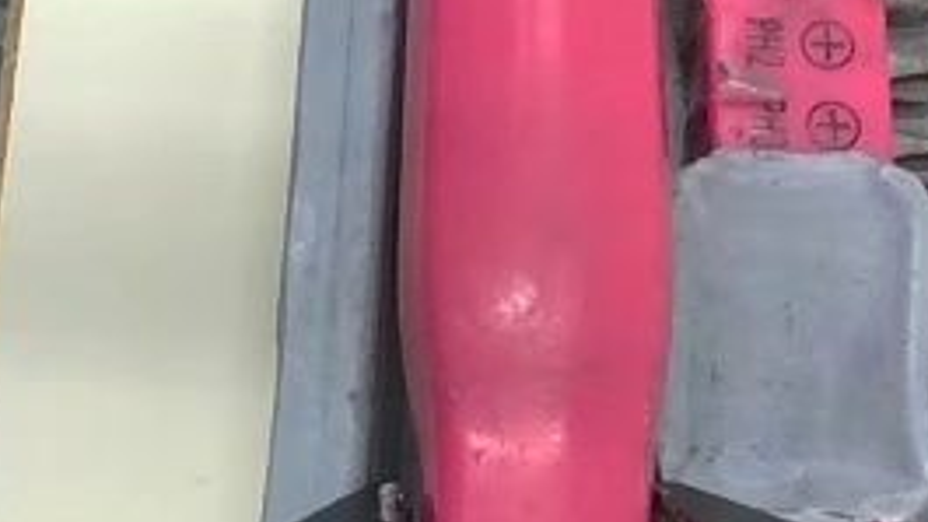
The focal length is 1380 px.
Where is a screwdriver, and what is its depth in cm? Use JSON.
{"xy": [534, 373], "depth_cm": 9.4}
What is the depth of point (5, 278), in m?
0.137
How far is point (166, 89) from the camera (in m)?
0.141
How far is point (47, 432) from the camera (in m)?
0.133
